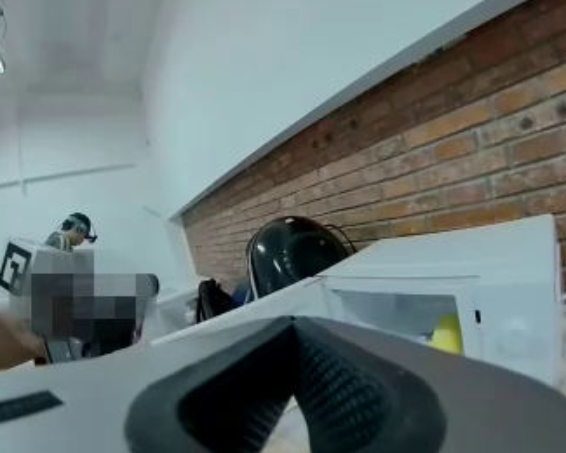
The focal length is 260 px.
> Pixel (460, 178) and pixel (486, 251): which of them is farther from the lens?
pixel (460, 178)
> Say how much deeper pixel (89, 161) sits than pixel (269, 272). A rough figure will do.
182 centimetres
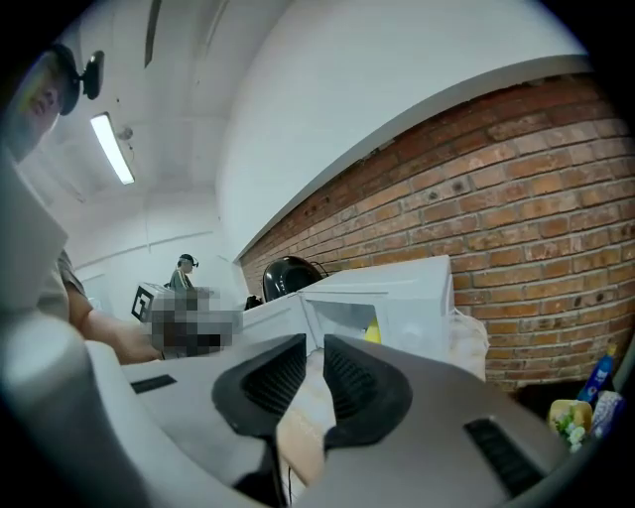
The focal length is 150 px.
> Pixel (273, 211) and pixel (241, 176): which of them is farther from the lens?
pixel (241, 176)
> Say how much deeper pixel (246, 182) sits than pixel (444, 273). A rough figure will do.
91 centimetres
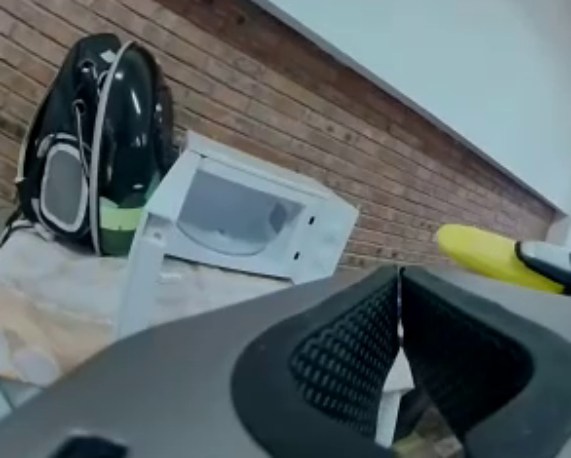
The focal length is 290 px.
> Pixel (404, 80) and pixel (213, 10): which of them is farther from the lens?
pixel (404, 80)
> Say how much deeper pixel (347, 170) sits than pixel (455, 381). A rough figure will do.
103 centimetres
